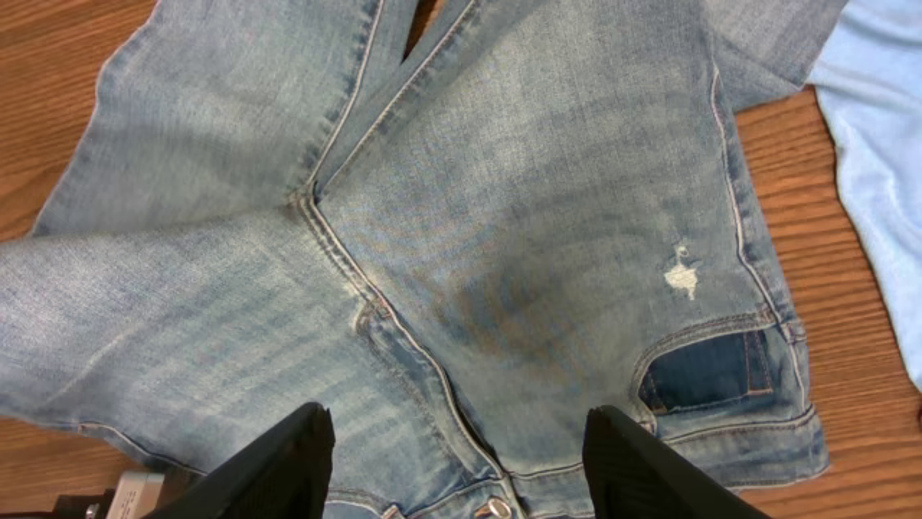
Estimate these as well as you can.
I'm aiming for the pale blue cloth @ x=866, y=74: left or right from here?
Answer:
right
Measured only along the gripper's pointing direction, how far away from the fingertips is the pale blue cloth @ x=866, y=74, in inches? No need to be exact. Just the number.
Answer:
8
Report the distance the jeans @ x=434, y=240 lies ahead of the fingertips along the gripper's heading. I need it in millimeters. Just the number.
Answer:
189
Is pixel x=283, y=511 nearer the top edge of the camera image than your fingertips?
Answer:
no
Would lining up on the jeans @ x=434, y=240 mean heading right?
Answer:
no
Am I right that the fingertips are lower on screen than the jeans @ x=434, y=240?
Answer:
yes
